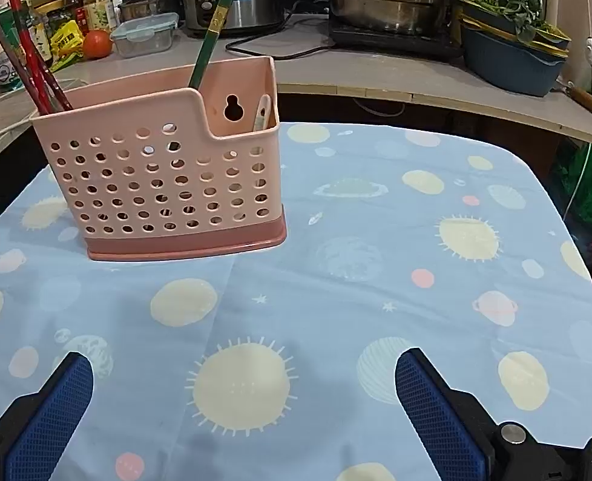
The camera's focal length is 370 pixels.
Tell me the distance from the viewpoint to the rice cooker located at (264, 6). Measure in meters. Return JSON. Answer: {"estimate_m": 0.73}
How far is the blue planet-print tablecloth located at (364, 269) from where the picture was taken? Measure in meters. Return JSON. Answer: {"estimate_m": 0.29}
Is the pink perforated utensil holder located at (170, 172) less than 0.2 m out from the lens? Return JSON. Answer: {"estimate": false}
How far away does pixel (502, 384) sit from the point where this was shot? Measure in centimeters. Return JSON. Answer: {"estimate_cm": 22}
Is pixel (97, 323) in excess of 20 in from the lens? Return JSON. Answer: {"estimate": false}
